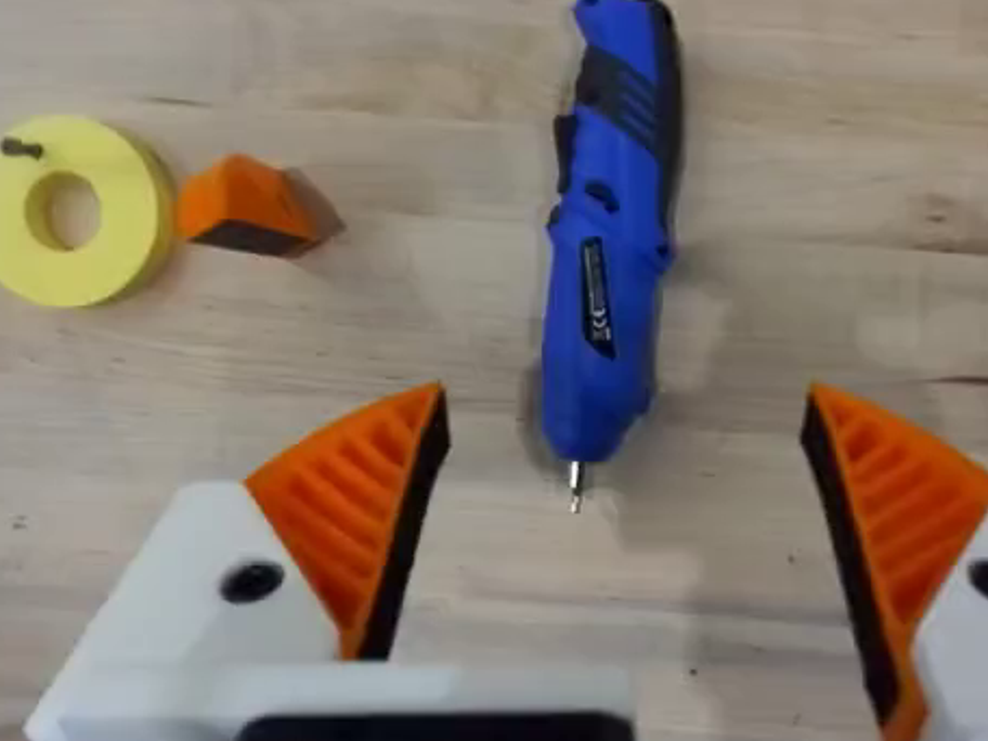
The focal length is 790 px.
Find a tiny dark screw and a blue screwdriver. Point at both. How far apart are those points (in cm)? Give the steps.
Tiny dark screw: at (20, 146), depth ≈ 35.4 cm
Blue screwdriver: at (605, 261), depth ≈ 33.2 cm
Gap across the image ≈ 26.7 cm
Depth gap = 35.4 - 33.2 = 2.2 cm
Total distance = sqrt(gap across the image^2 + depth gap^2) = sqrt(26.7^2 + 2.2^2) = 26.8 cm
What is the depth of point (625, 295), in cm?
33.5
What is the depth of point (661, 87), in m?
0.337
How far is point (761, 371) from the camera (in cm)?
37.4
